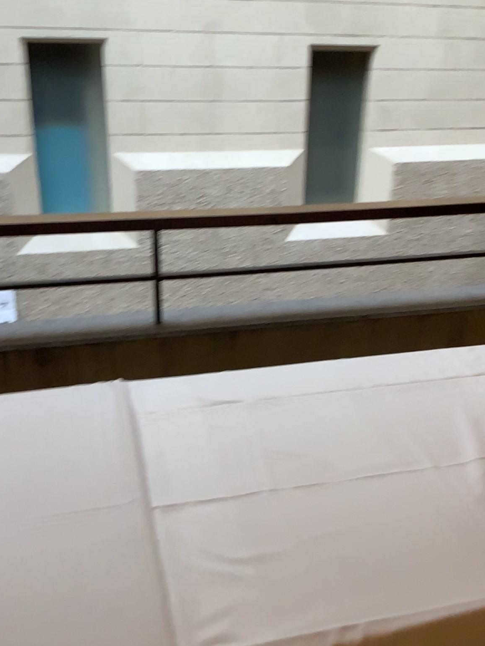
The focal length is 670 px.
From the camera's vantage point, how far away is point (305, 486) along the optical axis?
1.28 metres

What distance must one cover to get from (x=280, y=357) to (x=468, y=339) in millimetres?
789

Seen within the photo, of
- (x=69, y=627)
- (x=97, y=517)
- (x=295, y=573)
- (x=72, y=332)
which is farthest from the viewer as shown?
(x=72, y=332)

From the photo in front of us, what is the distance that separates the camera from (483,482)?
129cm

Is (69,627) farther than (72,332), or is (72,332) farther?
(72,332)

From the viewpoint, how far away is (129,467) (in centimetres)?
132

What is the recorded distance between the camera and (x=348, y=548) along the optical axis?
3.71 feet

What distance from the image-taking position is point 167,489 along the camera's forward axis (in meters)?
1.27

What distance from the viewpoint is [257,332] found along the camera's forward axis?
2.73m

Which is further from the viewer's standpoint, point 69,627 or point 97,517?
point 97,517

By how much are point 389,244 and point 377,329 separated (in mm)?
360

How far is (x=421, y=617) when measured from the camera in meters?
1.01

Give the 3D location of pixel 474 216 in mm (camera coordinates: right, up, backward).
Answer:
(984, 451, -2801)

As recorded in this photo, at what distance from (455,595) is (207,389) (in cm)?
75

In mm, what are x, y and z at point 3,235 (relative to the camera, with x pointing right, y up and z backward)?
(-854, 314, -2387)

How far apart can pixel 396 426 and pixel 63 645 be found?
32.0 inches

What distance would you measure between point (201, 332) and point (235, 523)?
1487mm

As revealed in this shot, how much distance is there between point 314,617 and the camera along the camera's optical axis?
3.30 feet

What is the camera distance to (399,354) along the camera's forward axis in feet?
5.89

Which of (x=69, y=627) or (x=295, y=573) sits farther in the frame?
(x=295, y=573)

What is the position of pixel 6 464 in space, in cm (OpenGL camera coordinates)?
(-46, -28, -132)

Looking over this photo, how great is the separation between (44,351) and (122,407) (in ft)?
3.47

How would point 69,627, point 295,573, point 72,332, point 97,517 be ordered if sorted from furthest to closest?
point 72,332 > point 97,517 > point 295,573 > point 69,627
